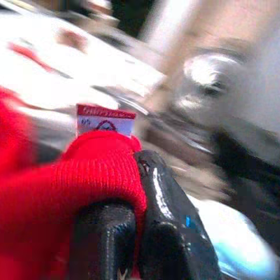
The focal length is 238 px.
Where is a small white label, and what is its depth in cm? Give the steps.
Pixel: (105, 119)
Opposite edges: (77, 119), (134, 121)
Size in pixels = sqrt((134 - 77)^2 + (121 - 119)^2) = 57 px
Actual size: about 2.6 cm
Depth = focal length * actual size / size in pixels = 238 * 2.6 / 57 = 10.9 cm
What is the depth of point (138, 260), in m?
0.062
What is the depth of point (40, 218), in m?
0.062
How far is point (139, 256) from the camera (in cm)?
6.1
